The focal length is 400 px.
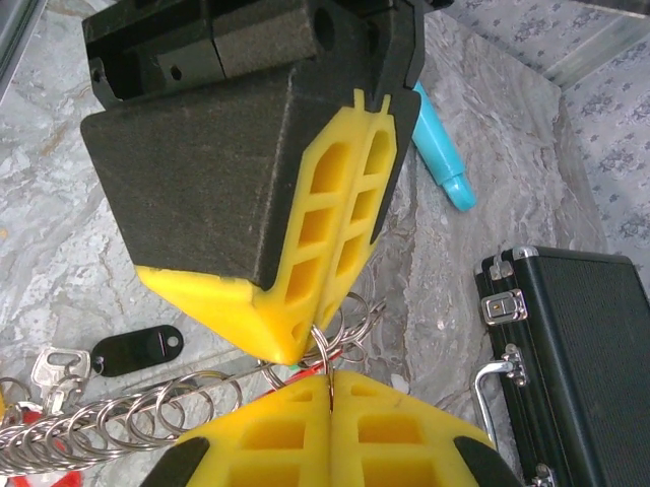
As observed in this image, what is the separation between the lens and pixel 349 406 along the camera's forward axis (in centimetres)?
7.4

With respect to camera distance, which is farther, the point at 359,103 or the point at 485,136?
the point at 485,136

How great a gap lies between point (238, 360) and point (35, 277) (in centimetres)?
12.3

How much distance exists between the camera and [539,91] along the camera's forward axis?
652 millimetres

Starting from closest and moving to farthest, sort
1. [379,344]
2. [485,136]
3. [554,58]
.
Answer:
[379,344], [485,136], [554,58]

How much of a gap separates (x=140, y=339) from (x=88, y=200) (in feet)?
0.30

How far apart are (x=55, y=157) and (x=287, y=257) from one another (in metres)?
0.24

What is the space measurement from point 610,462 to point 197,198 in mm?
373

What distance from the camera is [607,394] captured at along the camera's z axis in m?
0.33

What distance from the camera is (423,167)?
41.8 cm

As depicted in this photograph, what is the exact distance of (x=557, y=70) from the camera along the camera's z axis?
71.4cm

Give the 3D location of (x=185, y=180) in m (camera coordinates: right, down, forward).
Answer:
(-0.025, -0.011, 0.070)

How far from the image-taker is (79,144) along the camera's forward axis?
25.0 cm

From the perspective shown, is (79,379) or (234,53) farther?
(79,379)

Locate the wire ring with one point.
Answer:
(323, 343)

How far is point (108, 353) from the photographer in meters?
0.21

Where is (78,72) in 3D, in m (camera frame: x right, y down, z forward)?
(-0.168, -0.116, 0.266)

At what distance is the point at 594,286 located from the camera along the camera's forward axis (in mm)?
380
